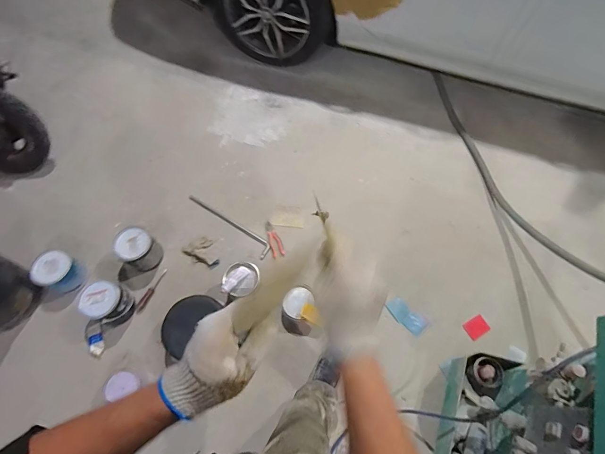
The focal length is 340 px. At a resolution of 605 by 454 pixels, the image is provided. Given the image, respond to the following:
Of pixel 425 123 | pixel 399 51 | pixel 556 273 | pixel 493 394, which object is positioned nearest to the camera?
pixel 493 394

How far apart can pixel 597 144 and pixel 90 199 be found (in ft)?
8.92

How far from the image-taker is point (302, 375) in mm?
1291

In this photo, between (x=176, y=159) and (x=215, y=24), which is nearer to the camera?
(x=176, y=159)

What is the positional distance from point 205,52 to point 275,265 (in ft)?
4.65

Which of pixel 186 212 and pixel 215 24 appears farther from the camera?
pixel 215 24

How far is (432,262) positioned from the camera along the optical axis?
1.61m

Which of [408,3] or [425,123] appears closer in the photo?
[408,3]

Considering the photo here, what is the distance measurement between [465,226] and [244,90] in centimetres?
137.2

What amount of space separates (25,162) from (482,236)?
7.031ft

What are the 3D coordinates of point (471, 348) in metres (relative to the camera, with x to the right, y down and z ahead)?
(0.686, 0.496, 1.394)

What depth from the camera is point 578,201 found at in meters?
1.77

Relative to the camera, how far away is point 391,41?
1875mm

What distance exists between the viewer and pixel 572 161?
6.729 ft

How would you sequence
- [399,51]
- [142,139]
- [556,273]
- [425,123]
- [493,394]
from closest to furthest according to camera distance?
[493,394], [556,273], [142,139], [399,51], [425,123]

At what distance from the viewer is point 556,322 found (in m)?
1.46

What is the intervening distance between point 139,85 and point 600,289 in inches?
91.90

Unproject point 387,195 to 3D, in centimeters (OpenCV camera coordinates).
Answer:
(43.8, -16.4, 176.2)

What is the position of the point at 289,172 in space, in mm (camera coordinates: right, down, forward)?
(-67, -284, 1775)

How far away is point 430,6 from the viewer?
1719 mm

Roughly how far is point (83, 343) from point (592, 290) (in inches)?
79.47

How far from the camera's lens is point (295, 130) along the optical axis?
70.12 inches

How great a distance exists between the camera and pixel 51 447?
328 millimetres
